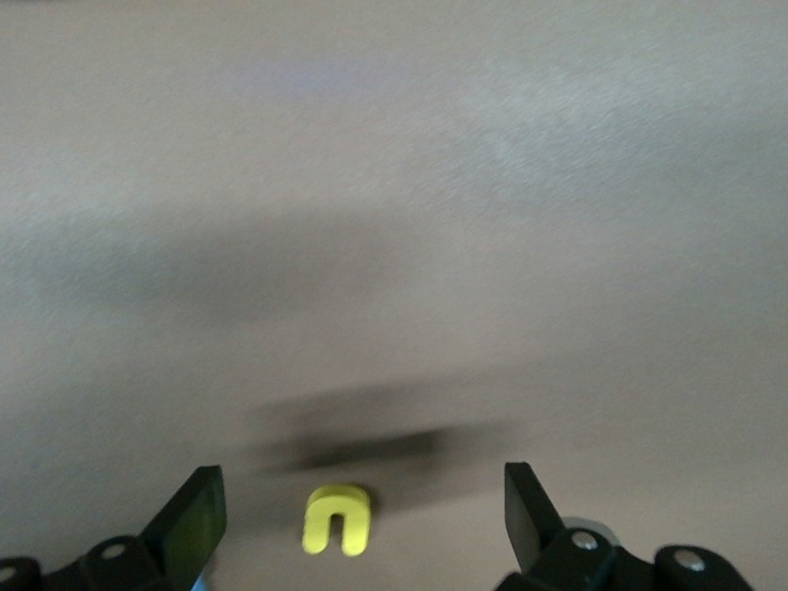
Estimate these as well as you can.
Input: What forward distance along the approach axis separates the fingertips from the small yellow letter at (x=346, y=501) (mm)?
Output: 8 millimeters
